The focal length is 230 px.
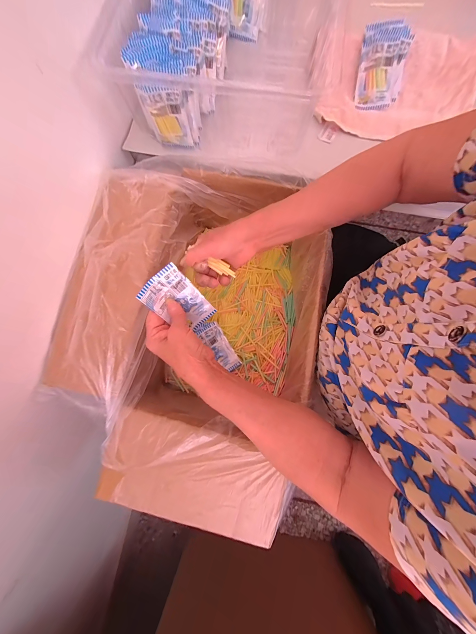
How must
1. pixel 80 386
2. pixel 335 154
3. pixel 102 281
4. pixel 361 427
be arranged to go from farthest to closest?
pixel 335 154, pixel 80 386, pixel 102 281, pixel 361 427

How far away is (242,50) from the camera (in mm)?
492

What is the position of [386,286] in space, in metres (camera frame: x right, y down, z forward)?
(0.191, -0.040, 0.292)

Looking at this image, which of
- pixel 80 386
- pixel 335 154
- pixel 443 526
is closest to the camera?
pixel 443 526

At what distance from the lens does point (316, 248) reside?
0.37 m

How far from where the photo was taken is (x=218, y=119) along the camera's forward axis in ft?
1.43

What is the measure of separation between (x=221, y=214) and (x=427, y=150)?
1.025 ft

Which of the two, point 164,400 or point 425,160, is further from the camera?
point 164,400

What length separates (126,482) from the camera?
29.9 centimetres

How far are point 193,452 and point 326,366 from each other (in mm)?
207

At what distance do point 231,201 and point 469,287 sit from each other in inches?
14.41

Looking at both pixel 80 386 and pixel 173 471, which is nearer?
pixel 173 471

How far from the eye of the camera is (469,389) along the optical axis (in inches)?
6.79

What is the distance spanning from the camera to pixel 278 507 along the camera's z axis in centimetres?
30.0

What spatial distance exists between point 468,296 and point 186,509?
0.39 meters

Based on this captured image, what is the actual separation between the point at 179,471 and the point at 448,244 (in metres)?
0.39

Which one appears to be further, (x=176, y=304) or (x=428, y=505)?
(x=176, y=304)

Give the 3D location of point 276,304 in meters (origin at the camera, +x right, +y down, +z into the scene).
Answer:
(0.085, -0.029, 0.514)

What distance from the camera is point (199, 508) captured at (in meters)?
0.30

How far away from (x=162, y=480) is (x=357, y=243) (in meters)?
0.55

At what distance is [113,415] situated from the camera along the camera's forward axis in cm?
31.3

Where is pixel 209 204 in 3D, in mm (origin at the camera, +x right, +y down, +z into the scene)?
(-52, -204, 414)

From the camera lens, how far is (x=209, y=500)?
0.30 meters
